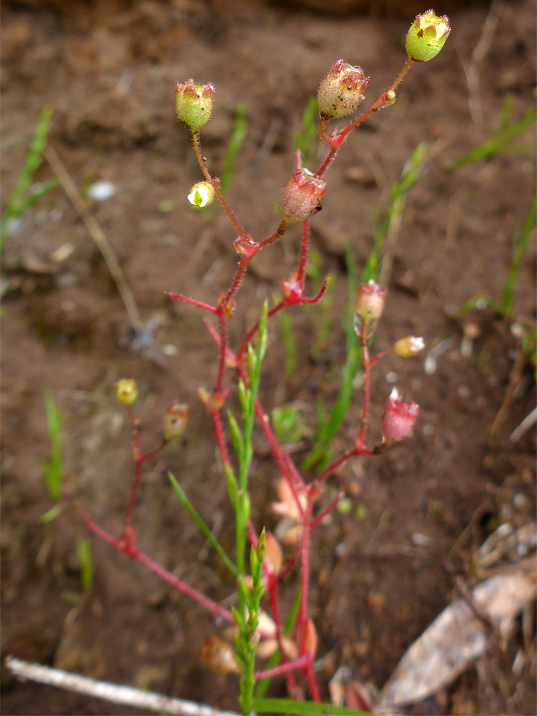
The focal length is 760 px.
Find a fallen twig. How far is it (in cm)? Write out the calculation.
Location: (96, 237)
Endpoints: (48, 146), (143, 325)
Apparent span = √((143 − 48)² + (325 − 146)²) = 203 px
True span ≈ 2.8 cm
Depth = focal length × true span ÷ apparent span = 760 × 2.8 ÷ 203 = 10.5 cm
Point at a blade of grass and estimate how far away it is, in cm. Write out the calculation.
Location: (347, 378)
Endpoints: (321, 467), (349, 245)
Apparent span = √((349 − 321)² + (467 − 245)²) = 224 px
True span ≈ 2.4 cm
Depth = focal length × true span ÷ apparent span = 760 × 2.4 ÷ 224 = 8.1 cm
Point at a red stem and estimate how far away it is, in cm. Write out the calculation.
Location: (158, 570)
Endpoints: (78, 510), (234, 621)
Apparent span = √((234 − 78)² + (621 − 510)²) = 191 px
True span ≈ 1.9 cm
Depth = focal length × true span ÷ apparent span = 760 × 1.9 ÷ 191 = 7.6 cm
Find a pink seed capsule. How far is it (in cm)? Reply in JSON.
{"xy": [341, 90], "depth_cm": 5.5}
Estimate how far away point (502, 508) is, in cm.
8.2
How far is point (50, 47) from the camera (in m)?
0.12
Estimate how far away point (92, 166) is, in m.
0.11
